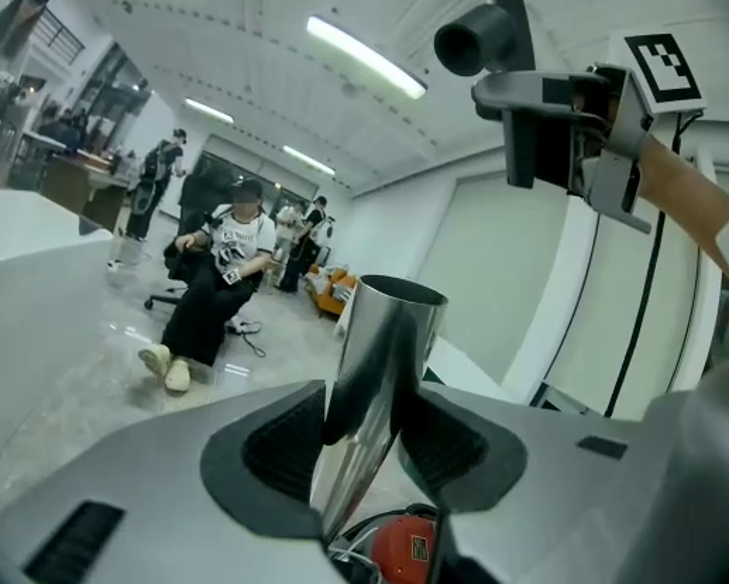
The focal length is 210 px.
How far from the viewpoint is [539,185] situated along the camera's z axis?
61.47 inches

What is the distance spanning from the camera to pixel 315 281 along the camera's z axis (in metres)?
3.619

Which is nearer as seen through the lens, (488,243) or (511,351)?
(511,351)

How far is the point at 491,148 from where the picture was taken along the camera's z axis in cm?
198.7

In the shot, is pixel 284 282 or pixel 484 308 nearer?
pixel 484 308

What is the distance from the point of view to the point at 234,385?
1.059 m

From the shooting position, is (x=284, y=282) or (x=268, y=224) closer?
(x=268, y=224)

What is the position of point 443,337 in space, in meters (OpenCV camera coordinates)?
(0.790, 0.466, 2.057)

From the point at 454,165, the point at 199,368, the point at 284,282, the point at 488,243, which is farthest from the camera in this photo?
the point at 284,282

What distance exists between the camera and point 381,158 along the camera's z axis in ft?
11.751

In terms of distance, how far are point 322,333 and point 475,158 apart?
2.896 m

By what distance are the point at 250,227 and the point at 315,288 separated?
7.414 feet

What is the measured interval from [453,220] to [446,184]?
0.570 meters

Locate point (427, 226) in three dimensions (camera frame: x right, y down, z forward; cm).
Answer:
(82.5, -84.5, 261.6)

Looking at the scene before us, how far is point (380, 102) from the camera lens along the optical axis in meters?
2.094

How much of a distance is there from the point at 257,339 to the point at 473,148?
306.6 cm

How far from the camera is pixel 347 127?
294.2cm

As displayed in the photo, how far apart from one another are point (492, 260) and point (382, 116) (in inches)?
85.82

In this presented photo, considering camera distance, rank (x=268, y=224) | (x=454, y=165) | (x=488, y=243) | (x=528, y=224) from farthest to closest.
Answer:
(x=454, y=165), (x=488, y=243), (x=528, y=224), (x=268, y=224)

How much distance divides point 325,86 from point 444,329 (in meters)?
3.146

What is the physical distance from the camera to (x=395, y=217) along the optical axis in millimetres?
3401

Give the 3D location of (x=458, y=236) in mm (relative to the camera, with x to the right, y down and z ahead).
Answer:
(1102, -639, 2307)

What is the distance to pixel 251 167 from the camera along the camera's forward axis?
4.041 meters
